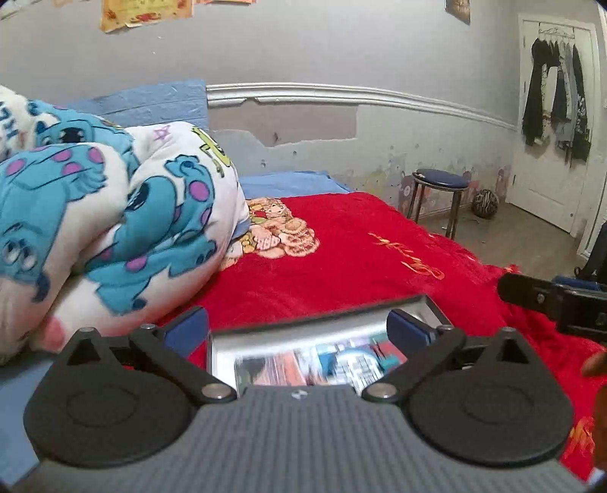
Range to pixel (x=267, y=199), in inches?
Around 30.8 inches

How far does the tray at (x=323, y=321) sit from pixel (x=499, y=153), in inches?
Around 101.9 inches

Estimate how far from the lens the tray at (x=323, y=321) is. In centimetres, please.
Around 36.8 centimetres

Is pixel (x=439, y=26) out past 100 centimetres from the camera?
Yes

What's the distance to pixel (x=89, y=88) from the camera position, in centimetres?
Around 73.8 centimetres

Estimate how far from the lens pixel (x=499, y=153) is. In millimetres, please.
Around 2014 millimetres

